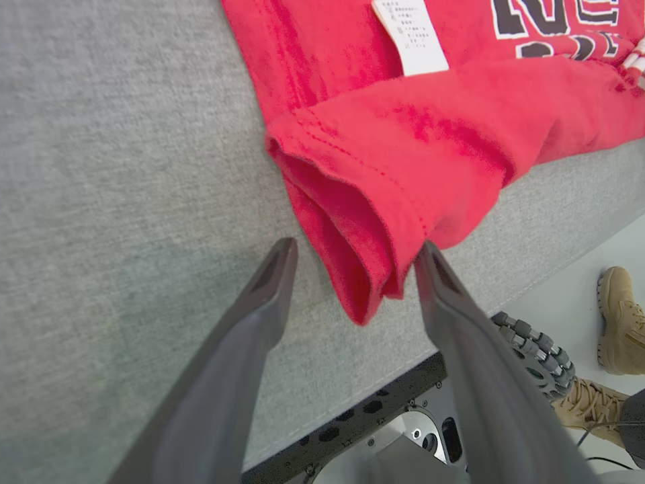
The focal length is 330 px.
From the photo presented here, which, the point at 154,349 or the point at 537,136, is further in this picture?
the point at 537,136

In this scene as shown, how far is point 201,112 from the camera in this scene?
106mm

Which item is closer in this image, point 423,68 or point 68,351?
point 68,351

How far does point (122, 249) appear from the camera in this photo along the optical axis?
0.10 m

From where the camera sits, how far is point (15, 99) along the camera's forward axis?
3.38 inches

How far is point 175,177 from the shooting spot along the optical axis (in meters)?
0.10

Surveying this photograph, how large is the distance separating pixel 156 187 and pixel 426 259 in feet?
0.28

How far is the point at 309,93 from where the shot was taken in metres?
0.12

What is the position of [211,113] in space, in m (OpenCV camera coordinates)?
(-0.036, -0.042, 0.107)

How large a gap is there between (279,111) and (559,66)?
15.8 centimetres

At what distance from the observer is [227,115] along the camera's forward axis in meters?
0.11

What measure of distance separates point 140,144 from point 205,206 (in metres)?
0.03

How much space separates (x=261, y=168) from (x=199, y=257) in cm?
3.6

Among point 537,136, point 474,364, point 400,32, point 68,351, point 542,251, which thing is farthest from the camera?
point 542,251

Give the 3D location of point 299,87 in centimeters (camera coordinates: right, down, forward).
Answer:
(-0.8, -5.5, 11.5)

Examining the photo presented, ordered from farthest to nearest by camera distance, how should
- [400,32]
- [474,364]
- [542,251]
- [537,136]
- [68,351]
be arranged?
[542,251]
[537,136]
[400,32]
[68,351]
[474,364]

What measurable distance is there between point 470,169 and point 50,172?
0.14m

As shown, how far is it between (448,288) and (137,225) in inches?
3.58

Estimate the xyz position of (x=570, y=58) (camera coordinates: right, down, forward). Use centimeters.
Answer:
(14.5, -10.8, 17.5)

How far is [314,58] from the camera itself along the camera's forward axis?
0.12 m

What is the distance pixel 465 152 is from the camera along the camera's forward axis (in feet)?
0.42

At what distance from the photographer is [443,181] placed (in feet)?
0.37
